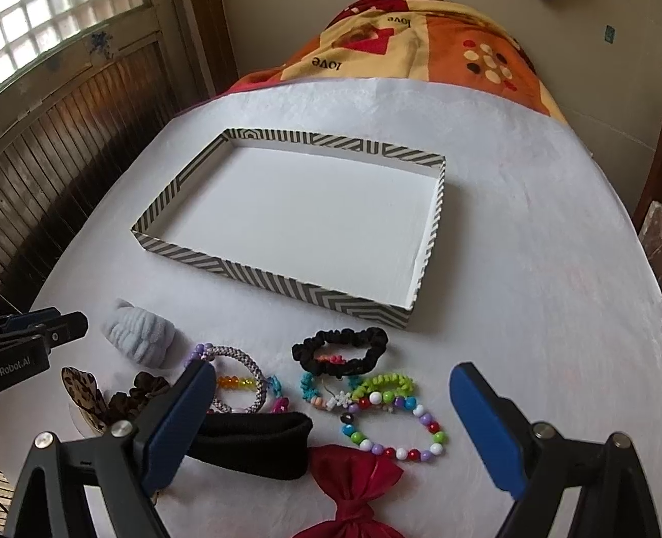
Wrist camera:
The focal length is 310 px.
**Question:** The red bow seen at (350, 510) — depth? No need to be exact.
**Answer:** Roughly 162 mm from the viewpoint.

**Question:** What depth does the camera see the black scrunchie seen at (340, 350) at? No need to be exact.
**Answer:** It's 254 mm away.

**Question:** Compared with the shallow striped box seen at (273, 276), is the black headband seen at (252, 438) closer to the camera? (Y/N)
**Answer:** Y

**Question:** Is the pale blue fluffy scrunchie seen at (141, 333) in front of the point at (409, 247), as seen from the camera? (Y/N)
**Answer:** Y

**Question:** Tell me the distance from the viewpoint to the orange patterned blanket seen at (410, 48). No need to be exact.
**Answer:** It's about 457 mm away.

